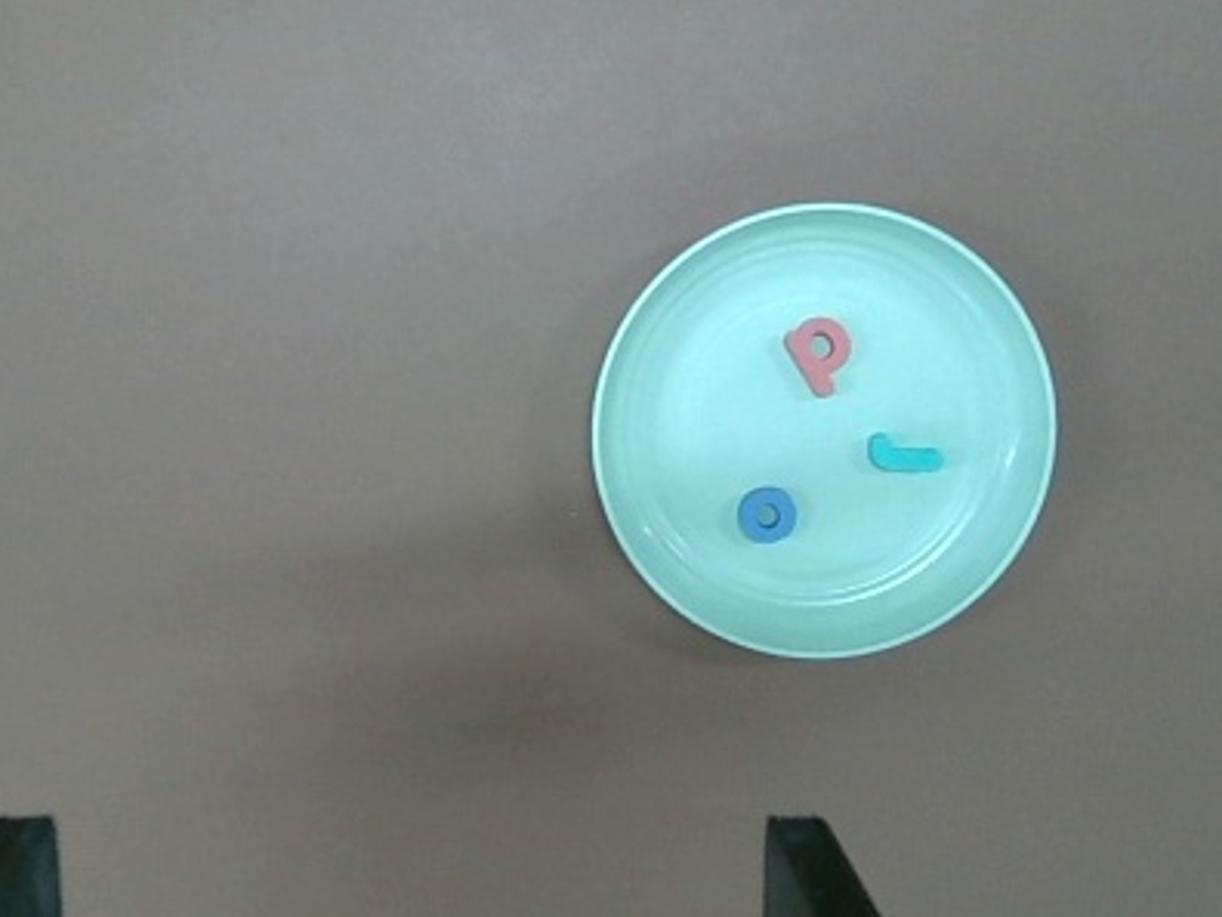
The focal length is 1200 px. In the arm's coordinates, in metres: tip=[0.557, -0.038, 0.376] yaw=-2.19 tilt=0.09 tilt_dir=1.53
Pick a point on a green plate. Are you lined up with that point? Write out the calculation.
Green plate: pixel (828, 406)
Where the gripper would land: (529, 413)
Error right in the image: about 0.133 m
Error up in the image: about 0.001 m
Image right, in the arm's axes = (cos(yaw), sin(yaw)) = (cos(-2.19), sin(-2.19)) = (-0.580, -0.814)
Image up, in the arm's axes = (-sin(yaw), cos(yaw)) = (0.814, -0.580)
Move = error right * image right + error up * image up = 0.133 * (-0.580, -0.814) + 0.001 * (0.814, -0.580) = (-0.076, -0.109) m
Target = tip + move = (0.557, -0.038) + (-0.076, -0.109) = (0.481, -0.147) m
Length of the move = sqrt((-0.076)^2 + (-0.109)^2) = 0.133 m
Lined up (within 0.02 m)? 0.133 >= 0.02, so no
